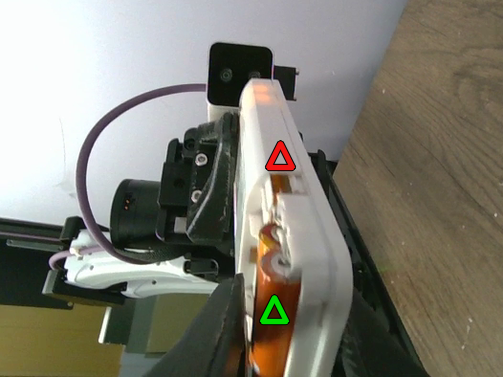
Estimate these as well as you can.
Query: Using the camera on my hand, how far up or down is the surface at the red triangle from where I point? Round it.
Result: 3 centimetres up
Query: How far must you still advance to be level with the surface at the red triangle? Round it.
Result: Approx. 2 centimetres
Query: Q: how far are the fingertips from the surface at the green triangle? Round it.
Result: Approx. 3 centimetres
